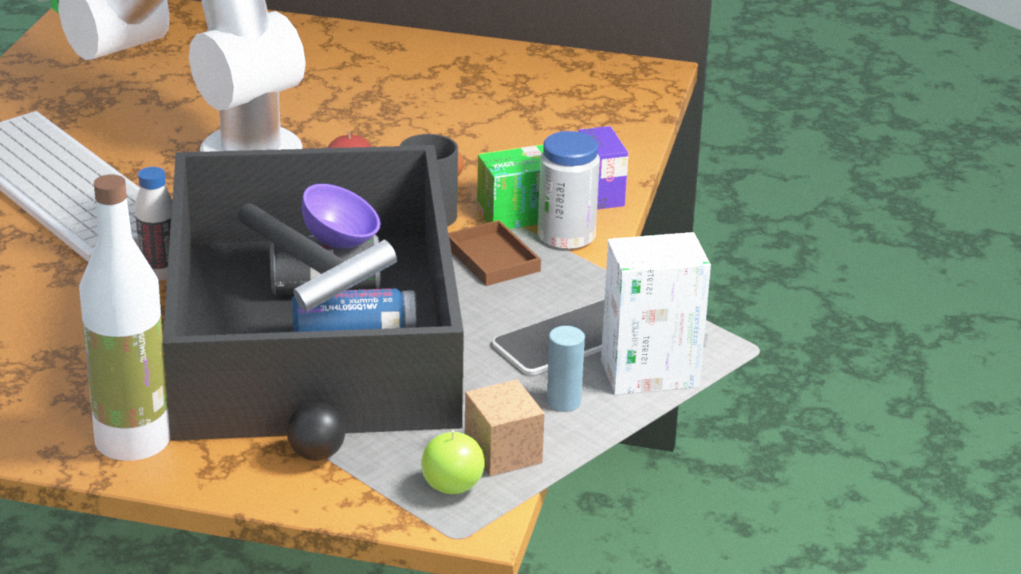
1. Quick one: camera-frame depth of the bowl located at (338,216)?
Depth: 2.36 m.
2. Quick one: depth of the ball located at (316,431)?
Depth: 2.07 m.
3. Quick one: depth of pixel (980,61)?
Depth: 4.50 m.
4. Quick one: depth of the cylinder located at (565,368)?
Depth: 2.16 m.
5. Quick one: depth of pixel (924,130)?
Depth: 4.22 m.
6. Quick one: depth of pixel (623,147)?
Depth: 2.53 m.
